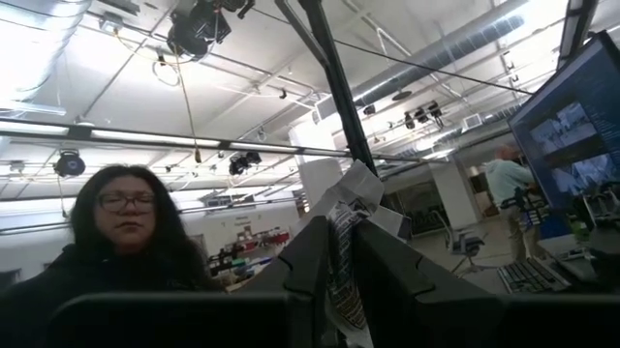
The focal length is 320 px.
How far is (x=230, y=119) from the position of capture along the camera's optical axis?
3879mm

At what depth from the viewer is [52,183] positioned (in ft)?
12.074

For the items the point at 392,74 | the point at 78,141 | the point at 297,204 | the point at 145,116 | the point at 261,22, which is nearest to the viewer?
the point at 261,22

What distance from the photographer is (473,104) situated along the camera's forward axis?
486.9 cm

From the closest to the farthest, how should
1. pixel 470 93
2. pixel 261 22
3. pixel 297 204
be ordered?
1. pixel 261 22
2. pixel 470 93
3. pixel 297 204

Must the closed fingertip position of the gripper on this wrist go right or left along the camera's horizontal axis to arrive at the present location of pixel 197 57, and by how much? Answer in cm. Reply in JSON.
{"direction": "left", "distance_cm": 95.6}

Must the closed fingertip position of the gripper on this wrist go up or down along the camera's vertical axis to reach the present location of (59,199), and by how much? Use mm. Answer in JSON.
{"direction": "down", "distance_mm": 290}

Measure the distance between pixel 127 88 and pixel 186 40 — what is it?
2.899 feet

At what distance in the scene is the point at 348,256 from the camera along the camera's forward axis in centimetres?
10.0

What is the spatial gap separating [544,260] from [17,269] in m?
4.889

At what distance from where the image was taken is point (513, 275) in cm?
128.6

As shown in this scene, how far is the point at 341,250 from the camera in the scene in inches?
3.94

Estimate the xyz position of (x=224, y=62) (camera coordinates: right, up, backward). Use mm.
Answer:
(-826, 1084, -3024)

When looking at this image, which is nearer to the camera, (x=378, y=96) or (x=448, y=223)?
(x=378, y=96)

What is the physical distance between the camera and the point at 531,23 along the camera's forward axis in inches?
124.29

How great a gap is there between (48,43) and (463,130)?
506.7cm

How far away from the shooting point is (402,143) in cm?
523.3

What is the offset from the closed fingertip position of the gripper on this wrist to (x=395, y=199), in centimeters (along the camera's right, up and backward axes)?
(137.2, -37.8, -501.7)

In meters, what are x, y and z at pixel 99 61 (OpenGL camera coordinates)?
(-1.716, 0.927, -2.545)

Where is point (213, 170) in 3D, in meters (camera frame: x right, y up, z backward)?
(-1.455, 0.068, -4.753)

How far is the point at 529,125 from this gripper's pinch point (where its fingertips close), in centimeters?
124.7

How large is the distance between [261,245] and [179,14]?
3439mm

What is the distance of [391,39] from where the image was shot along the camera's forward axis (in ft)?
10.878

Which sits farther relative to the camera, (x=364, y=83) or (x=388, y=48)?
(x=364, y=83)

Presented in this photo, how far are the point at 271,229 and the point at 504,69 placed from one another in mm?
3998

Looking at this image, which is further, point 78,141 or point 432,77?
point 432,77

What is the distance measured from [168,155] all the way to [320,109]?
2.064 m
